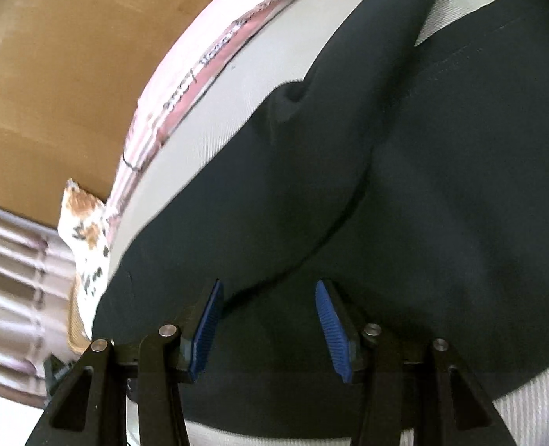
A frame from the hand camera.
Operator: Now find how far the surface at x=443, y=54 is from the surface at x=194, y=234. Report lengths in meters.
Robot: 0.247 m.
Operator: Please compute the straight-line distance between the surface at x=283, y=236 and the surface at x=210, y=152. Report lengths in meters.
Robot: 0.178 m.
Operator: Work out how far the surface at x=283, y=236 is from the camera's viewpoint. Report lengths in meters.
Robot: 0.144 m.
